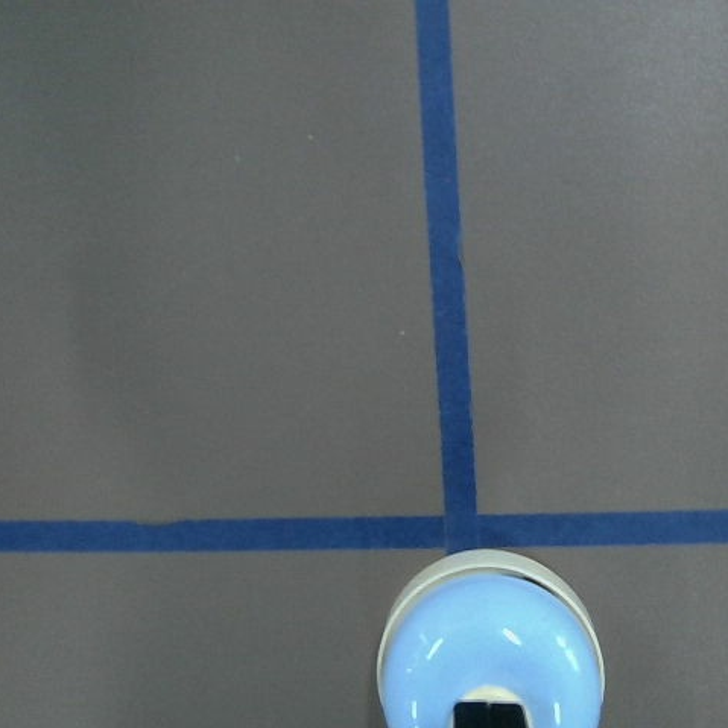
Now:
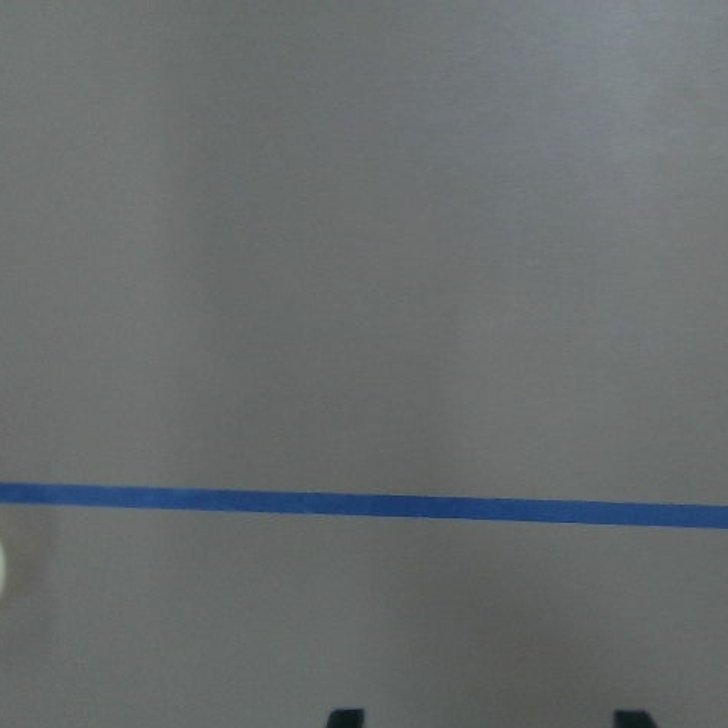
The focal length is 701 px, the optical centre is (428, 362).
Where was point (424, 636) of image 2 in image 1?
out of view
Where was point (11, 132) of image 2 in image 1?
out of view
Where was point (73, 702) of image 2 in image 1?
out of view
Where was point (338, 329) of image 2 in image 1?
out of view
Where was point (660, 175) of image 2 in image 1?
out of view
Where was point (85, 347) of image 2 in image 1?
[704, 288]
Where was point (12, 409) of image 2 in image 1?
[585, 395]
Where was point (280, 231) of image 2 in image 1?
out of view
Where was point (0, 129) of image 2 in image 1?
out of view
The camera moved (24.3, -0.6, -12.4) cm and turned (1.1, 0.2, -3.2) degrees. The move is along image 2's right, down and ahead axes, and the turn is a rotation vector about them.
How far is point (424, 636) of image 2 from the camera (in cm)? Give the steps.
In image 1: out of view, so can't triangulate
Estimated depth ≈ 31.7 cm
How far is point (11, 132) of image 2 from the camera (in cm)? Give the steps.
In image 1: out of view, so can't triangulate
Estimated depth ≈ 33.5 cm
